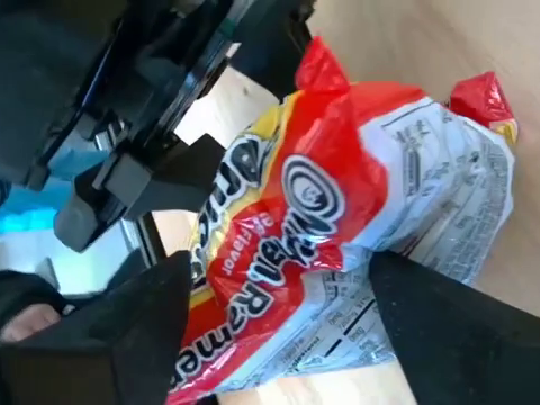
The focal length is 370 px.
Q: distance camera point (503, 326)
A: About 63mm.
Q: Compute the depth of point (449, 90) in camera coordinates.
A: About 129mm.
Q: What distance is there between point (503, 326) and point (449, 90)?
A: About 92mm.
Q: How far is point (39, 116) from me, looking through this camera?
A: About 88mm.
